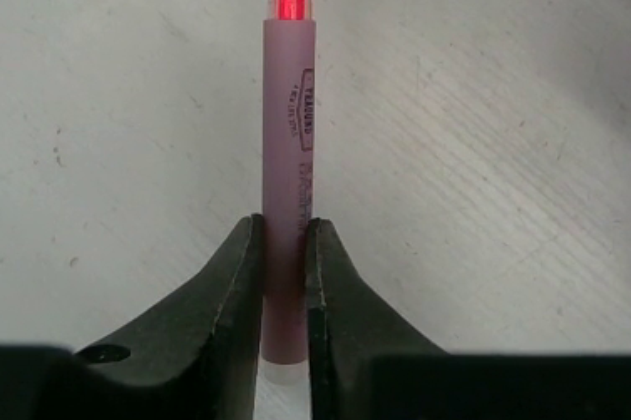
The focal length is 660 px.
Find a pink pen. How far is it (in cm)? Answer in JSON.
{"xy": [290, 27], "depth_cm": 13.1}
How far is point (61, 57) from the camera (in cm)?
20.6
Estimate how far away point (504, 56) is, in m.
0.195
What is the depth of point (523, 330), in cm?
19.2
